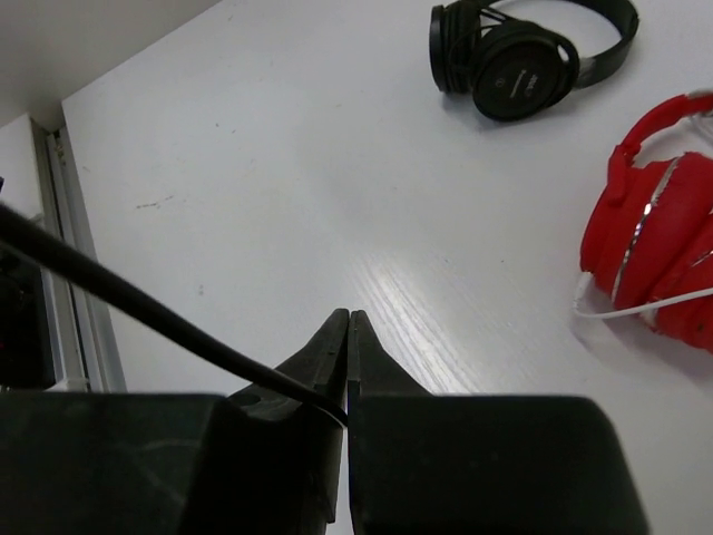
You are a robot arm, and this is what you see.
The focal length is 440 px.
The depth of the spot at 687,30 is 34.8 centimeters.
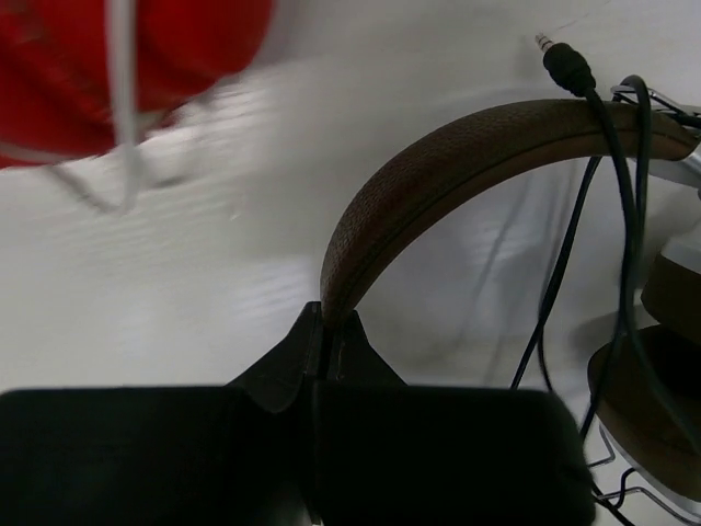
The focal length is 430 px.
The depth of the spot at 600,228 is 18.2 centimeters.
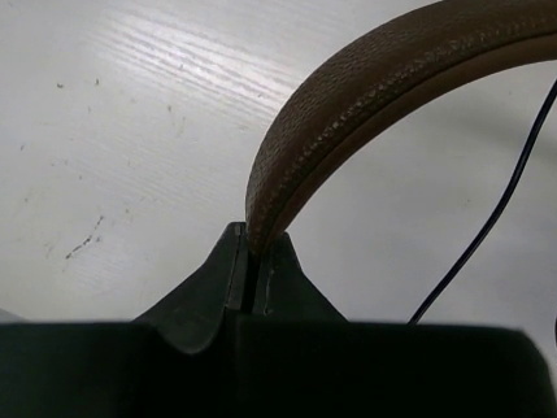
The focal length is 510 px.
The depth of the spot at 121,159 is 33.5 centimeters.
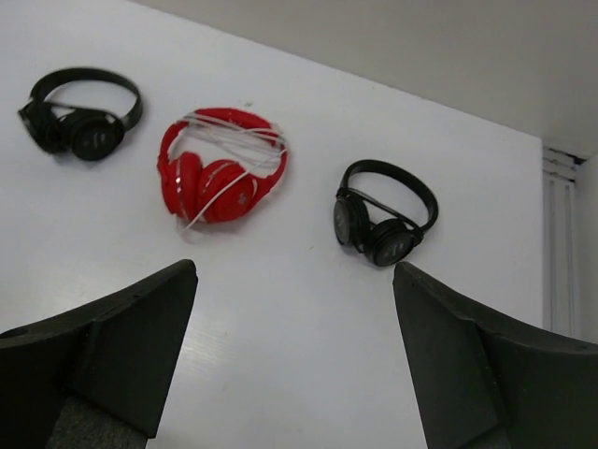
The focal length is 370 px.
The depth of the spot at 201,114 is 55.2 centimeters.
